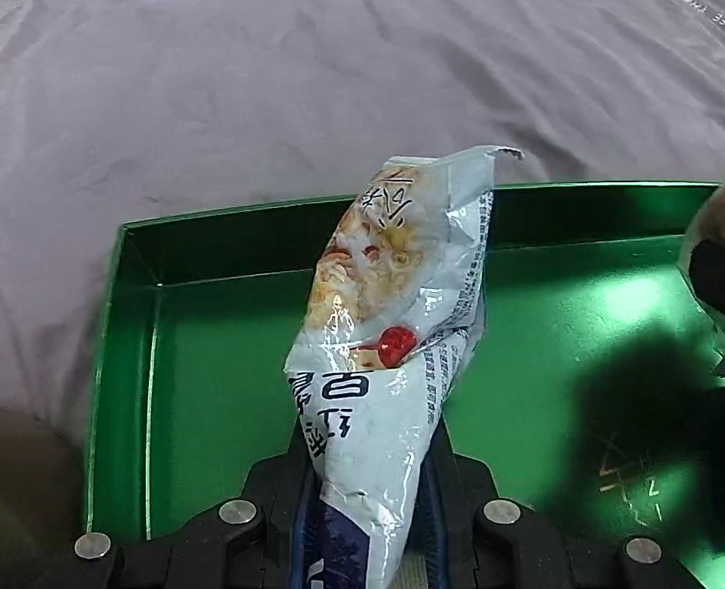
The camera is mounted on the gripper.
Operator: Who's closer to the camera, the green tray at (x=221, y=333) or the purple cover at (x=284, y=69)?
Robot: the green tray
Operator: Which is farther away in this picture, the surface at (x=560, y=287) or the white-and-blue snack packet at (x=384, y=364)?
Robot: the surface at (x=560, y=287)
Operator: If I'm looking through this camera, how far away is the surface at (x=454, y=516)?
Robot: 7.6 centimetres
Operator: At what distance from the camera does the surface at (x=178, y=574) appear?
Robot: 5.9 centimetres
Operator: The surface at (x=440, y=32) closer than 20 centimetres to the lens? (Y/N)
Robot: N
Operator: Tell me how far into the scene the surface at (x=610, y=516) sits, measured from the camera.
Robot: 12.0 centimetres
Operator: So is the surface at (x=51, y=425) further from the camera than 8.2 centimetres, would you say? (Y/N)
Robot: Y
